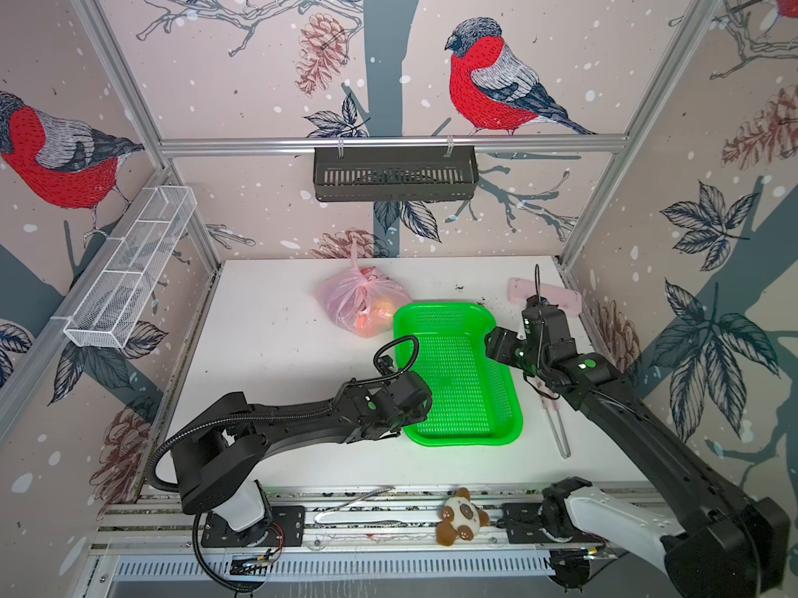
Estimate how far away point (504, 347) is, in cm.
72.1
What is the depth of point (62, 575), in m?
0.661
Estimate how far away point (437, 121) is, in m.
0.954
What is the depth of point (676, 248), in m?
0.808
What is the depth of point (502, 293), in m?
1.152
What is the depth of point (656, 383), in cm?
87.6
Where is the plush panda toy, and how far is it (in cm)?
(461, 517), 72.9 cm
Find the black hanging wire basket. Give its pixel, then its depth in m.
(340, 174), 0.974 m
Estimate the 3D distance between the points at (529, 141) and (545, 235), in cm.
38.4
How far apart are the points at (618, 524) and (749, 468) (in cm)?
33.7
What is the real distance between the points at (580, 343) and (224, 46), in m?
1.179
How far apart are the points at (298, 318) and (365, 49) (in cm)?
71.0
